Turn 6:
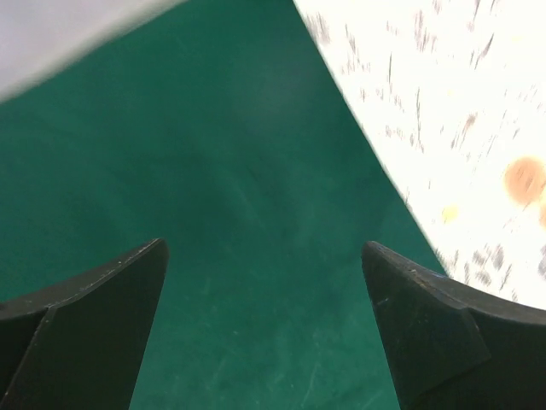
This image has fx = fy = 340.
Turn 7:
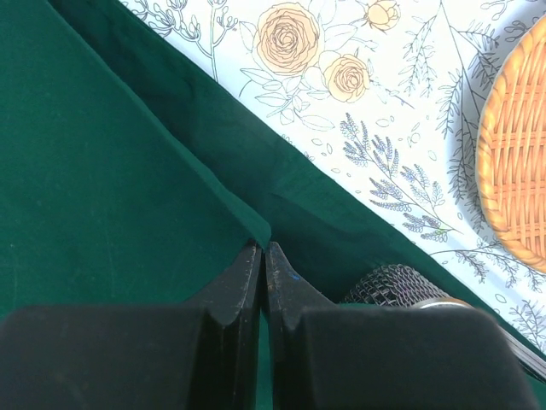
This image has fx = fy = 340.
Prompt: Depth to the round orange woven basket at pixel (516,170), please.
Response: 0.201 m from the camera.

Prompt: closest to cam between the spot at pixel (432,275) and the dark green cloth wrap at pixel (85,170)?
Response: Going with the dark green cloth wrap at pixel (85,170).

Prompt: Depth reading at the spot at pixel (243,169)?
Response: Its depth is about 0.199 m.

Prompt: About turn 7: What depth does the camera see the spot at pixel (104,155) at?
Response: 0.190 m.

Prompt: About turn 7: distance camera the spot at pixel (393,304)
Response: Depth: 0.176 m.

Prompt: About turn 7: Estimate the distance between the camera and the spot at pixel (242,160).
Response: About 0.198 m from the camera.

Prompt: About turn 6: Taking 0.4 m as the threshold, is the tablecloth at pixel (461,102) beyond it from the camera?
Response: no

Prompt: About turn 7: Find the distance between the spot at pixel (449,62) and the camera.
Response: Its depth is about 0.197 m.

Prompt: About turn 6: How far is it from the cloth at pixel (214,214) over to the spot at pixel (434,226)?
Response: Just about 0.171 m.

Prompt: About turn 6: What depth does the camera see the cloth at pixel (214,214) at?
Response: Close to 0.250 m.

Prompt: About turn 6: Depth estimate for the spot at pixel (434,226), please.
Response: 0.259 m from the camera.

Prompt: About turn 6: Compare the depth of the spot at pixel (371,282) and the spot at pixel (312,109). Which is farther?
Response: It's the spot at pixel (312,109).

